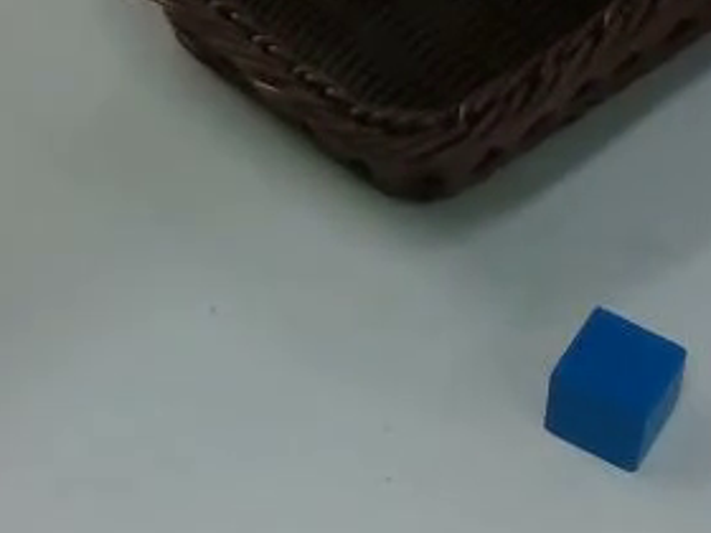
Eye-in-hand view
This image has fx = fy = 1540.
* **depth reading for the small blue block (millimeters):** 428
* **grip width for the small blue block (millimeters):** 34
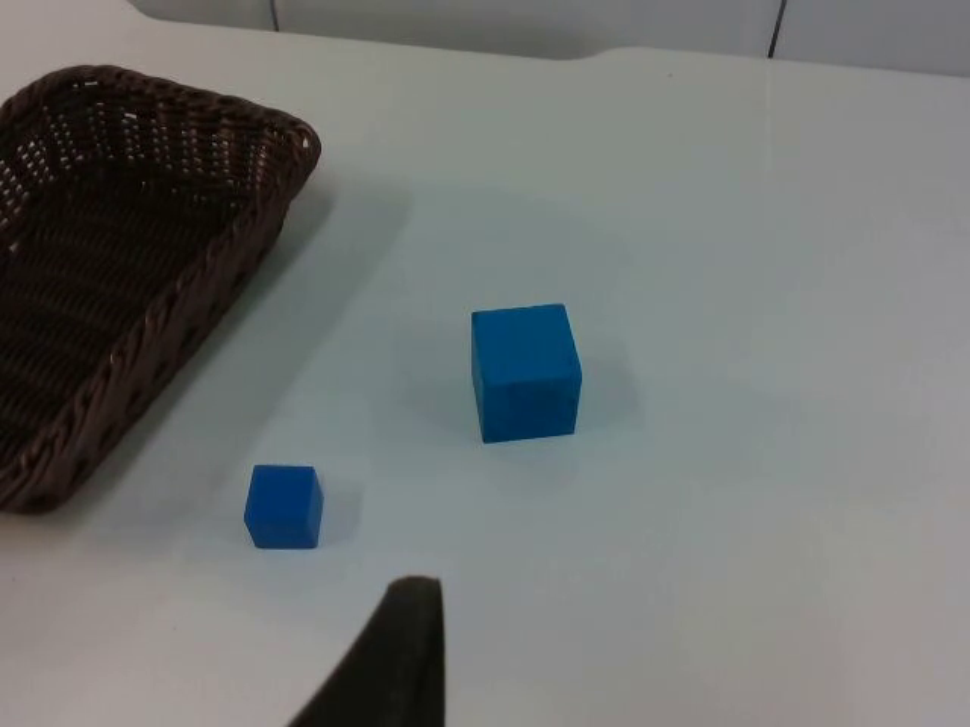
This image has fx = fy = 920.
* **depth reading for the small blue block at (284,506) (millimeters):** 424
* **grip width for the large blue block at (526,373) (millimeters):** 53
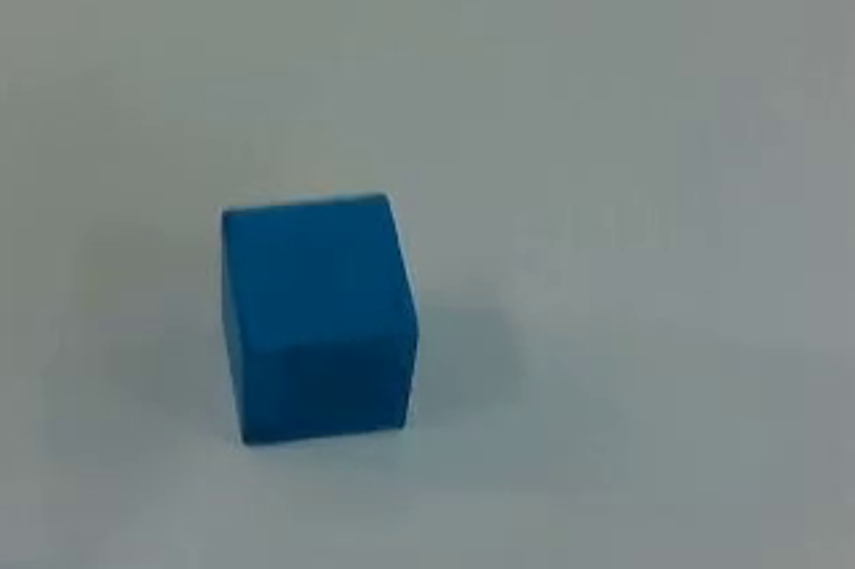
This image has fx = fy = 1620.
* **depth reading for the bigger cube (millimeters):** 441
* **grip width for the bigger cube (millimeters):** 54
